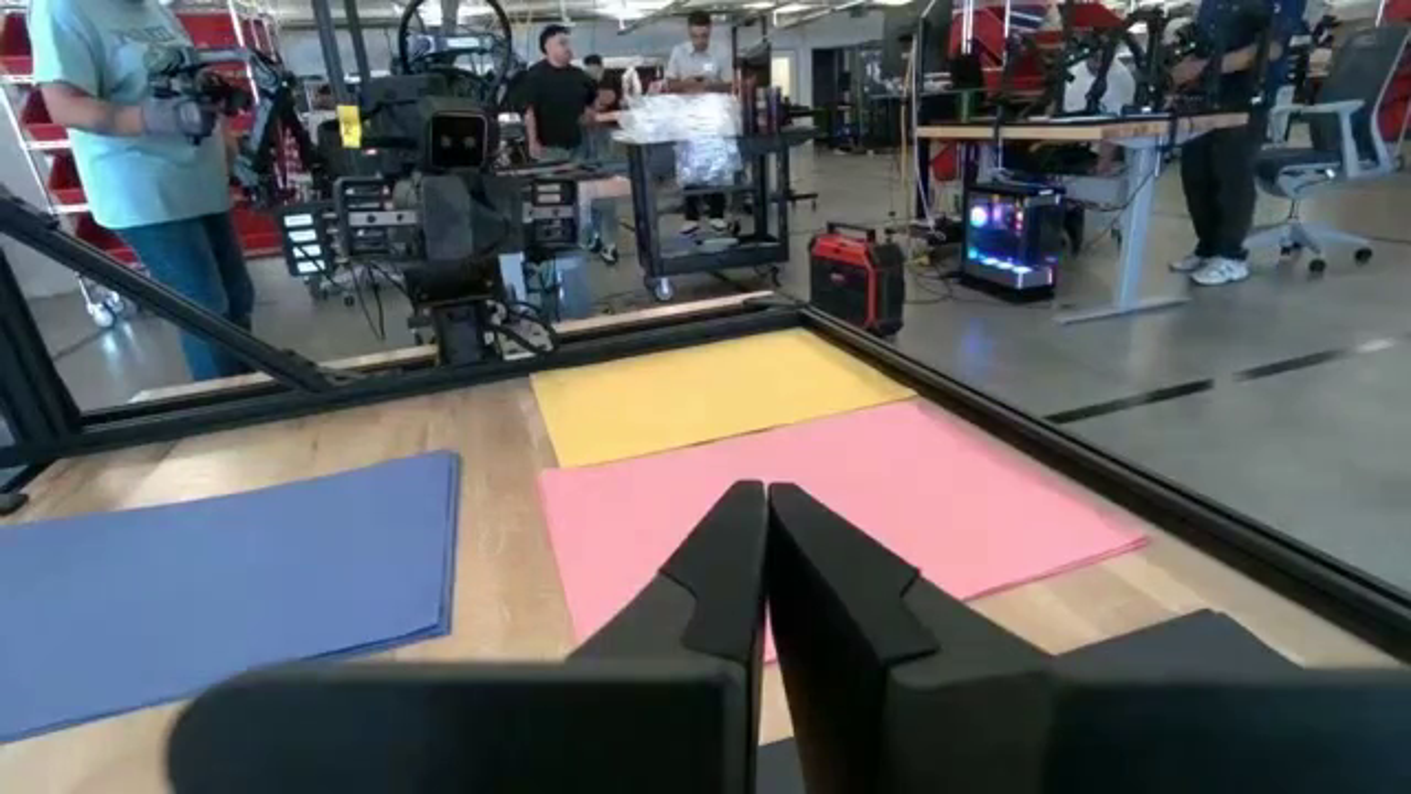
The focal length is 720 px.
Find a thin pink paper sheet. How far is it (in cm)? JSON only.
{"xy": [962, 506], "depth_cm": 41.4}
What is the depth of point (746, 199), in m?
2.861
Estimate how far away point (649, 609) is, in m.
0.064
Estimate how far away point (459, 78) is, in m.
0.593
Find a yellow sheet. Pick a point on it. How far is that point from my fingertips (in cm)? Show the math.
Where the fingertips would meet: pixel (778, 521), depth ≈ 10.9 cm
Yellow sheet: pixel (677, 398), depth ≈ 61.8 cm
Forward = object depth − fingertip depth = 61.8 − 10.9 = 50.9 cm
Right of the fingertips ≈ -3.7 cm
Down from the fingertips ≈ -2.0 cm
Distance = √(forward² + right² + down²) = √(50.9² + (-3.7)² + (-2.0)²) = 51.1 cm
